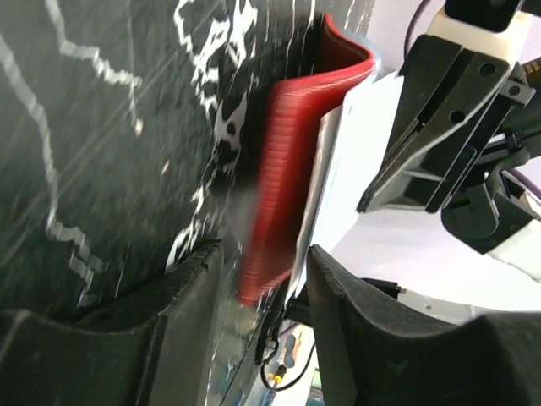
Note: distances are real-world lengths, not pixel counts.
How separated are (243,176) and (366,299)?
0.092 m

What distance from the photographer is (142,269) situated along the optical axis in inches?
3.92

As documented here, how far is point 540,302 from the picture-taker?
0.693 meters

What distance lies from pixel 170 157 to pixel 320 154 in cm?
5.5

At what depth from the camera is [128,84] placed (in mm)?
72

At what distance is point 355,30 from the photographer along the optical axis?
15.91 inches

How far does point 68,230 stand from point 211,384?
19.9 cm

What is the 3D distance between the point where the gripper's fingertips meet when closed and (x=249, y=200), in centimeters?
4.4

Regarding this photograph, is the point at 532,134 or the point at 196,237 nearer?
the point at 196,237

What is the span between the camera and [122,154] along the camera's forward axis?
0.077 meters

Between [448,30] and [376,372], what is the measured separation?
24.6 centimetres

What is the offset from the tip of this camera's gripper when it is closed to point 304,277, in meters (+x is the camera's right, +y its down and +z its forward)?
(0.019, 0.014, 0.014)

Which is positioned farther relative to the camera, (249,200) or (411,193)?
(411,193)

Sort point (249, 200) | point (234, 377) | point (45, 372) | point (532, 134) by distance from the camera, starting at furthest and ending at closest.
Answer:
point (234, 377) > point (532, 134) > point (249, 200) > point (45, 372)

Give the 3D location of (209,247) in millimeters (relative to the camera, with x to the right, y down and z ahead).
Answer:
(-23, 16, 136)

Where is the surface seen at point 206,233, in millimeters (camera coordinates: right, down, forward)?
(-24, 11, 140)

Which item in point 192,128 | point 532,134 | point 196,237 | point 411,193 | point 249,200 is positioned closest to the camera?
point 192,128

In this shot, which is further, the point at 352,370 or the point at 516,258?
the point at 516,258

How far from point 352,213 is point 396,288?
1.077 feet

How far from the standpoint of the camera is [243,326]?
28.3 cm

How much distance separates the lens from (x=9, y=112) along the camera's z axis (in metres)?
0.050

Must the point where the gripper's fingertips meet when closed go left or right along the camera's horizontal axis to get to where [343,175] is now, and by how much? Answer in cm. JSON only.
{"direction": "right", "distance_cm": 3.3}

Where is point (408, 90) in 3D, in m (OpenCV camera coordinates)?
(0.084, -0.069, 0.223)

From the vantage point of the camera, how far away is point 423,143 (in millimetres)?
204

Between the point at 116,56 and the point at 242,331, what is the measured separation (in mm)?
252

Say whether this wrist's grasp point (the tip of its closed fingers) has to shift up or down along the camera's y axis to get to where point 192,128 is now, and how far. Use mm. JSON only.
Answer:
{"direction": "up", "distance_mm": 40}

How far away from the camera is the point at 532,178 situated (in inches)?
22.90
